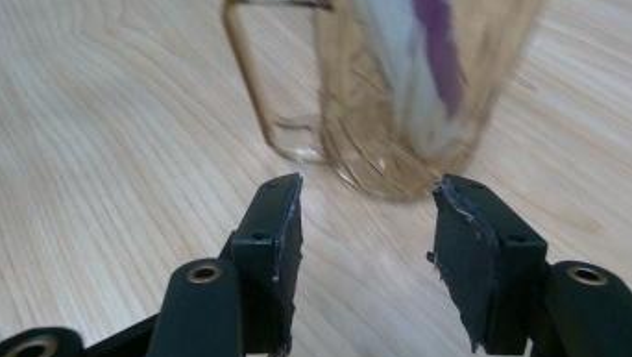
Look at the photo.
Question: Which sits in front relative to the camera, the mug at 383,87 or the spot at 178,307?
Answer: The spot at 178,307.

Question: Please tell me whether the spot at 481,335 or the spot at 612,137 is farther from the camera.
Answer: The spot at 612,137.

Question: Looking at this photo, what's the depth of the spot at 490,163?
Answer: About 0.193 metres.

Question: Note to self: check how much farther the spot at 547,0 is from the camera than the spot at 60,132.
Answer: About 0.078 metres.

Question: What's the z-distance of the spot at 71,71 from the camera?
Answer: About 0.246 metres.

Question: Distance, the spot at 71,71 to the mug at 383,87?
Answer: About 0.201 metres.

